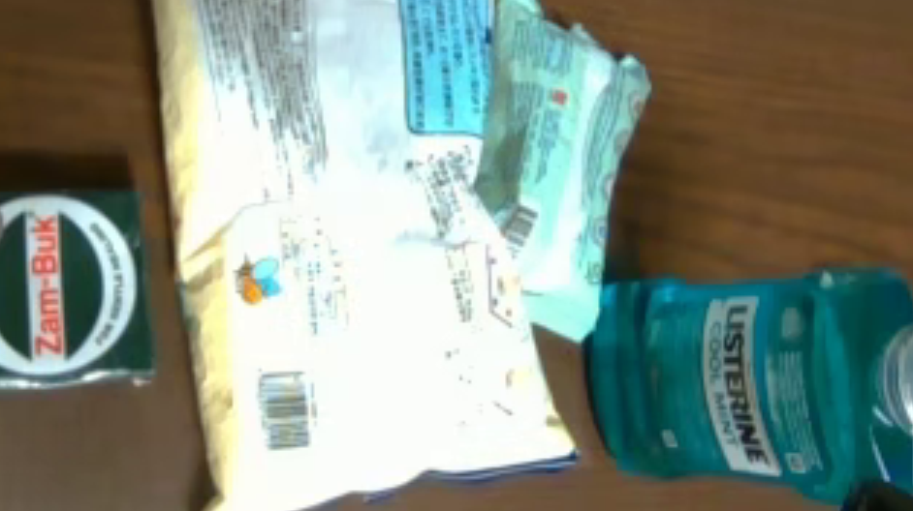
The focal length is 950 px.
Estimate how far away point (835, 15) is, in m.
0.46
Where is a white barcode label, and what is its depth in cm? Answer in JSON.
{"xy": [286, 407], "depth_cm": 30.0}
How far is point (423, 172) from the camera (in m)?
0.30
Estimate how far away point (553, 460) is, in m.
0.33
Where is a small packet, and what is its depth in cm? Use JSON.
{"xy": [571, 97], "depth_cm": 36.0}
